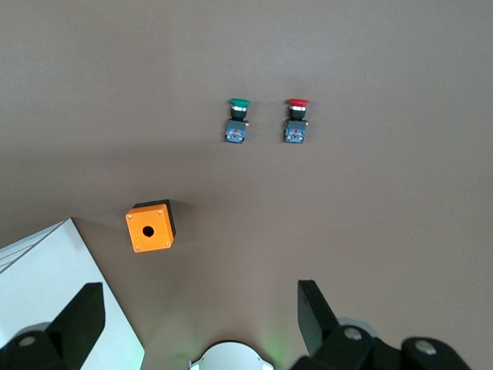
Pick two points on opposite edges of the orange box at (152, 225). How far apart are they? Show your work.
Actual size ≈ 8.3 cm
Edge pixels: (129, 229), (173, 223)
Size in pixels = √((173 - 129)² + (229 - 223)²) = 44 px
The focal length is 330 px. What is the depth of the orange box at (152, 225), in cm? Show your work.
Depth = focal length · actual size / size in pixels = 330 · 8.3 / 44 = 62.3 cm
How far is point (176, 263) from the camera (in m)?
0.698
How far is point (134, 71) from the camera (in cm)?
61.4
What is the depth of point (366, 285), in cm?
69.4
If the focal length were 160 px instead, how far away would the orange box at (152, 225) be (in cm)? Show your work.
Depth = focal length · actual size / size in pixels = 160 · 8.3 / 44 = 30.2 cm
